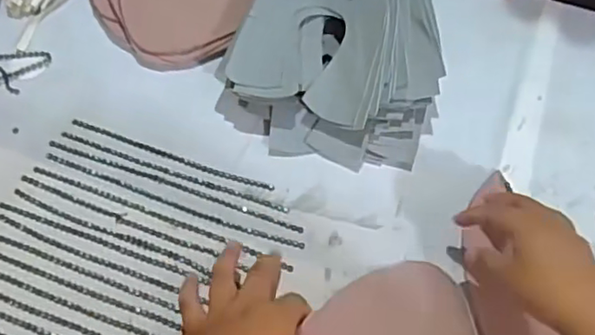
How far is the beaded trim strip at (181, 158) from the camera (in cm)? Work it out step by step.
Edge pixels: (72, 123), (272, 190)
True span ≈ 18.7 cm
Span in pixels = √((272 - 72)² + (190 - 123)²) = 211 px
Focal length ≈ 590 px
Distance = focal length × true span / span in pixels = 590 × 18.7 / 211 = 52.3 cm
